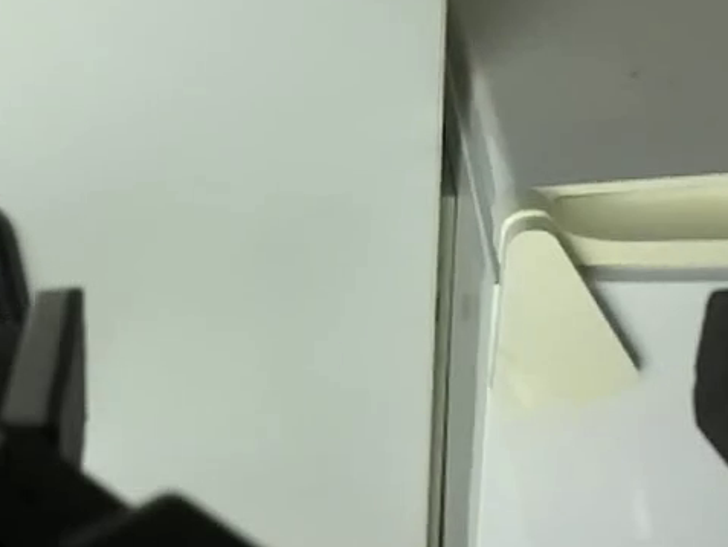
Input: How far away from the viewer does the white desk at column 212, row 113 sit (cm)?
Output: It's about 68.9 centimetres away.
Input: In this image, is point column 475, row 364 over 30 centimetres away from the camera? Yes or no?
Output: yes
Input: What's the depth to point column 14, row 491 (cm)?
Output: Maybe 10.6 centimetres.
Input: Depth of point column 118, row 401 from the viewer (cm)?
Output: Point column 118, row 401 sits about 81.8 centimetres away.
